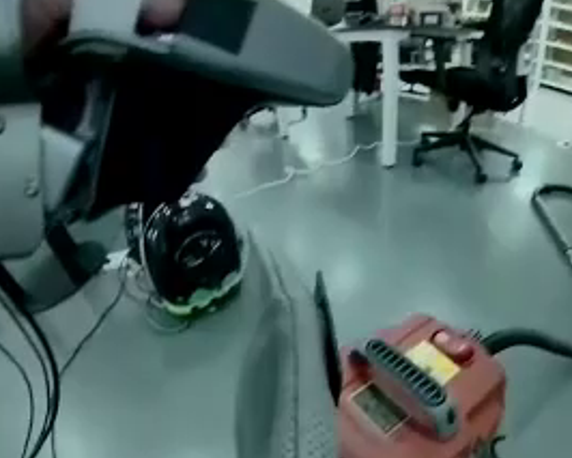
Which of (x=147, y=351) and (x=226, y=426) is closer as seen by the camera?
(x=226, y=426)

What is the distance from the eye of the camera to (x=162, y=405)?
79.9 cm

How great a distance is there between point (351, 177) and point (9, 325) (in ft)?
6.315

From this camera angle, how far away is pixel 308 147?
2354 mm

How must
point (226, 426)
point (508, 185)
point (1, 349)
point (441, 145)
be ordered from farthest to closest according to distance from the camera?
point (441, 145), point (508, 185), point (1, 349), point (226, 426)

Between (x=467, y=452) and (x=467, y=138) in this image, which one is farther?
(x=467, y=138)

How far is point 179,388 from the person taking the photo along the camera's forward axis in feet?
2.762

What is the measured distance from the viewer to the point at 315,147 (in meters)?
2.329

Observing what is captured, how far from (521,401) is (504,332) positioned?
0.283 m

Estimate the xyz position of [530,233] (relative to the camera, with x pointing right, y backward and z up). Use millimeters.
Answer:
(1020, -1198, 42)

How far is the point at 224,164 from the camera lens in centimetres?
234.3

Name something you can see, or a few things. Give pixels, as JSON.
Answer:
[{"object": "vacuum", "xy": [420, 407]}]

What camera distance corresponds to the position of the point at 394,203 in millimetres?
1515

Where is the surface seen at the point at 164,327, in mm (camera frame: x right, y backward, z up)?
(-433, -1065, -329)

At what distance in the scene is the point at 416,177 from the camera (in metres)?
1.724

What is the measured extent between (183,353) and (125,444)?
13.04 inches

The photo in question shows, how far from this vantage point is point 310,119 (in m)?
3.040

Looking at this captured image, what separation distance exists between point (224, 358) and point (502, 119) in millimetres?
3051
